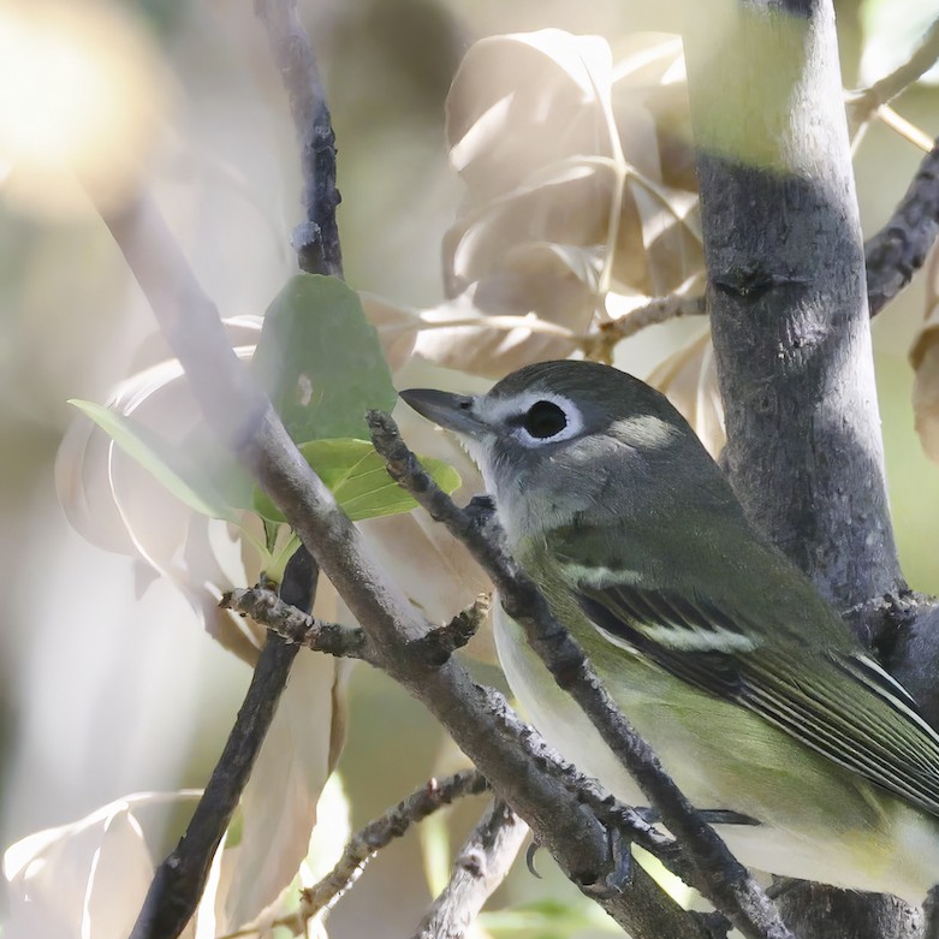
lens-to-spot at pixel (x=262, y=897) distance	24 centimetres
the curled dry leaf seen at (x=560, y=195) camera distance	28 centimetres
the bird seen at (x=735, y=666) to the curled dry leaf seen at (x=560, y=195) straight line	7 centimetres
range to the bird seen at (x=735, y=666)	25 centimetres
the spot at pixel (x=777, y=78) depth from viewpoint	25 centimetres
the spot at pixel (x=642, y=683) observed depth	25 centimetres
the spot at pixel (x=863, y=714) z distance from camera	24 centimetres
